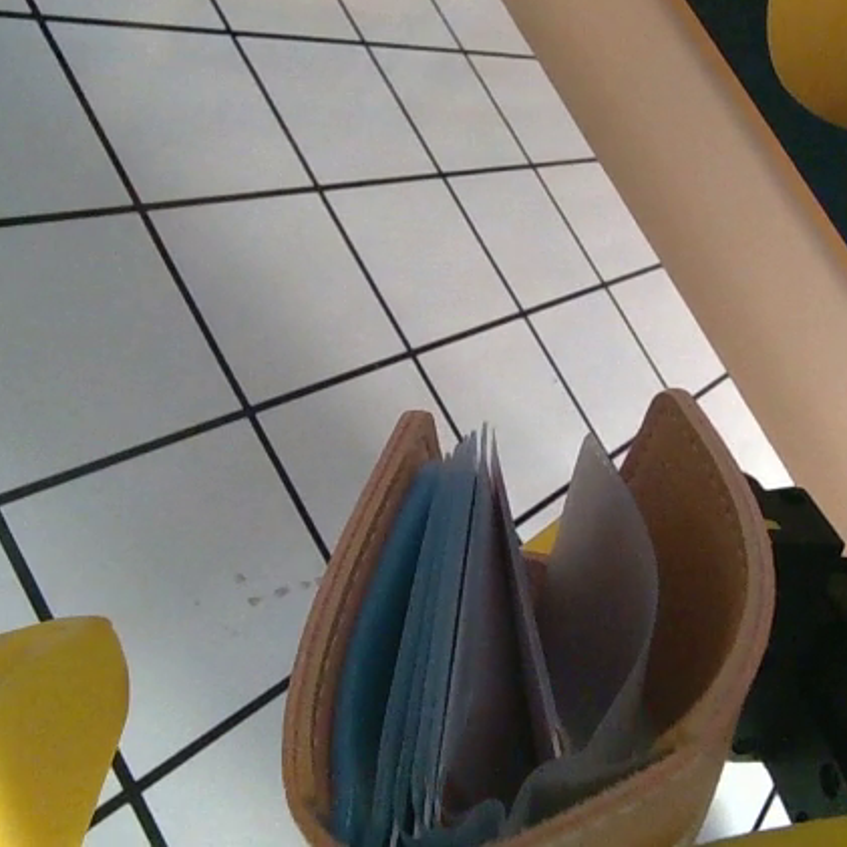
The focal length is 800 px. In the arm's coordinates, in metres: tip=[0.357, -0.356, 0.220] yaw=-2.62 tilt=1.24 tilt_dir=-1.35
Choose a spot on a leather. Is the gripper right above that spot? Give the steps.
Leather: pixel (697, 503)
Spot straight below the gripper: (22, 843)
Gap right in the image ~ 0.021 m
Gap up in the image ~ 0.022 m
Image right, in the arm's axes = (cos(yaw), sin(yaw)) = (cos(-2.62), sin(-2.62)) = (-0.867, -0.498)
Image up, in the arm's axes = (-sin(yaw), cos(yaw)) = (0.498, -0.867)
Move = gap right * image right + gap up * image up = 0.021 * (-0.867, -0.498) + 0.022 * (0.498, -0.867) = (-0.007, -0.030) m
Goal = tip + move = (0.357, -0.356) + (-0.007, -0.030) = (0.350, -0.386) m
Distance to move = sqrt((-0.007)**2 + (-0.030)**2) = 0.031 m
Lined up (within 0.02 m)? 0.031 >= 0.02, so no
